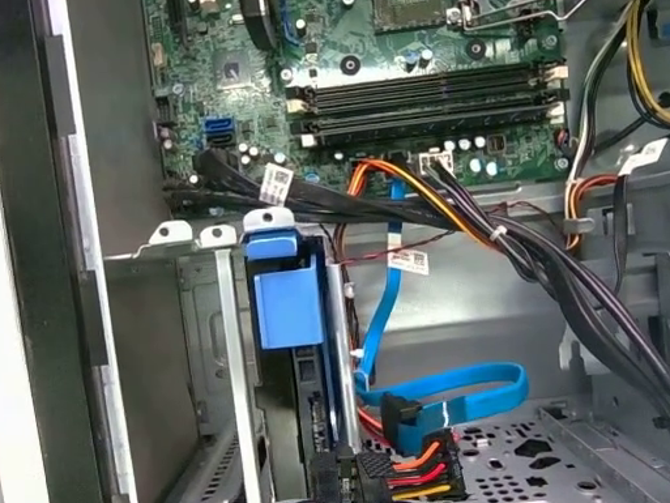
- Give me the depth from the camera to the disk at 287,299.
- It's 17.8 cm away.
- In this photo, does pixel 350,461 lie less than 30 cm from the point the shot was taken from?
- Yes.
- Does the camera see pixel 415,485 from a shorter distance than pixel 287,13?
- Yes.
